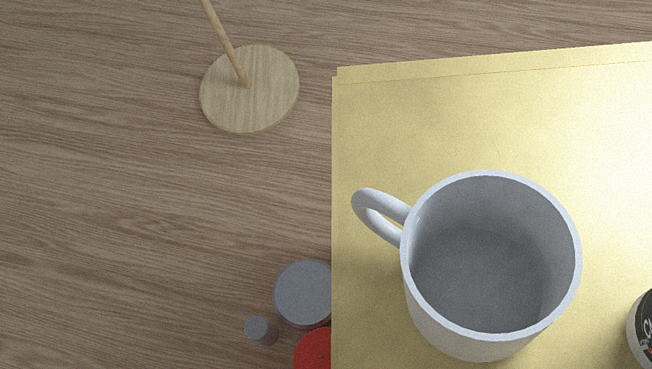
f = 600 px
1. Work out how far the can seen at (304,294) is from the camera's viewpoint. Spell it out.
Seventy-one centimetres
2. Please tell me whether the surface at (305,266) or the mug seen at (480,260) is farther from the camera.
The surface at (305,266)
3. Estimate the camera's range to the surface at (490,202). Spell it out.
Thirty centimetres
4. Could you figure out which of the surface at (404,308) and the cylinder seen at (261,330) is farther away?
The cylinder seen at (261,330)
